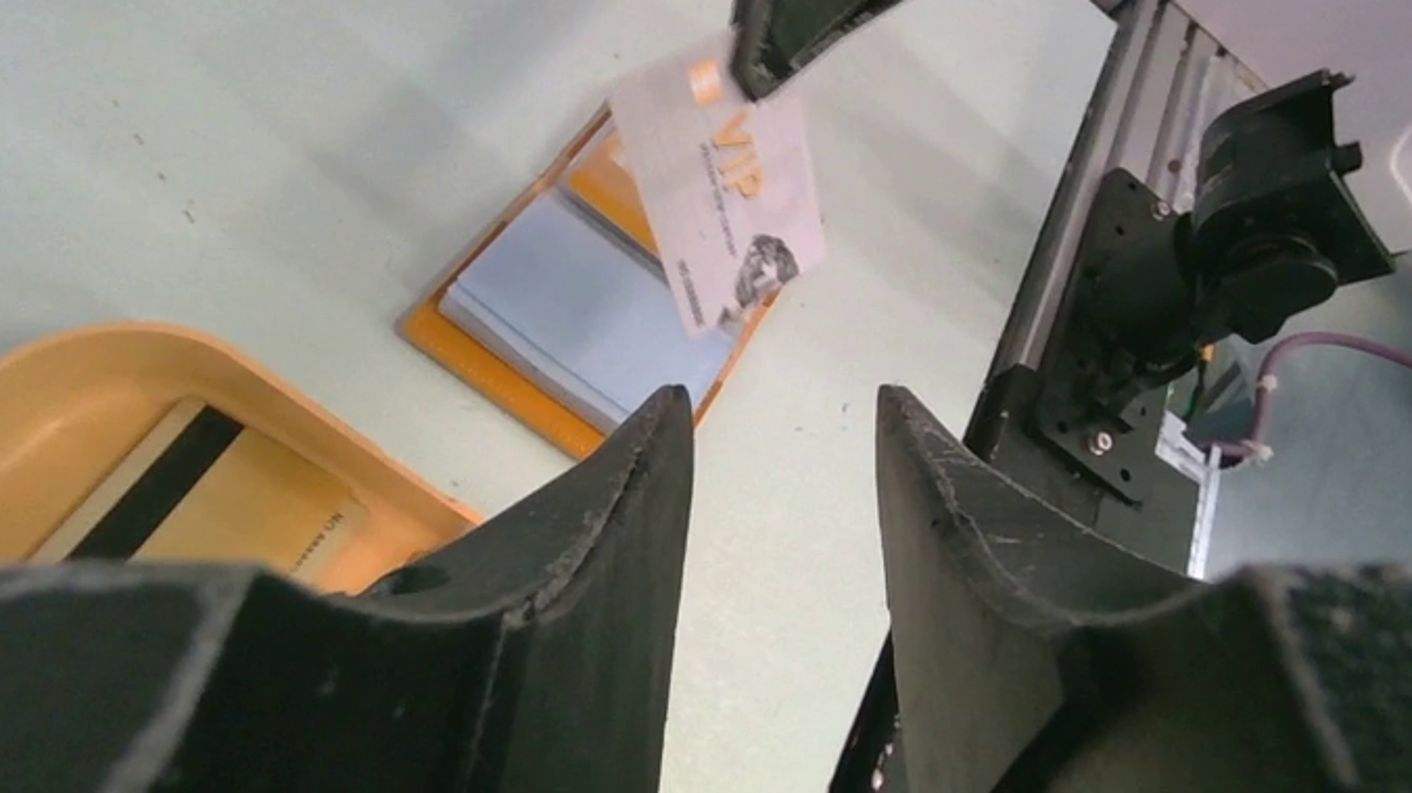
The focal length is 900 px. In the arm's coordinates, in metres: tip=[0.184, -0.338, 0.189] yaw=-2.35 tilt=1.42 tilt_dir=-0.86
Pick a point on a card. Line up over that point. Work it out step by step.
Card: pixel (717, 147)
Going straight down, the gripper lands at: (536, 599)
Offset right in the image ~ 0.008 m
Offset up in the image ~ 0.098 m
Image right, in the arm's axes = (cos(yaw), sin(yaw)) = (cos(-2.35), sin(-2.35)) = (-0.703, -0.711)
Image up, in the arm's axes = (-sin(yaw), cos(yaw)) = (0.711, -0.703)
Move = offset right * image right + offset up * image up = 0.008 * (-0.703, -0.711) + 0.098 * (0.711, -0.703) = (0.064, -0.075) m
Goal = tip + move = (0.184, -0.338) + (0.064, -0.075) = (0.248, -0.413) m
Length of the move = sqrt(0.064**2 + (-0.075)**2) = 0.099 m
Lined up already (within 0.02 m)? 0.099 >= 0.02, so no
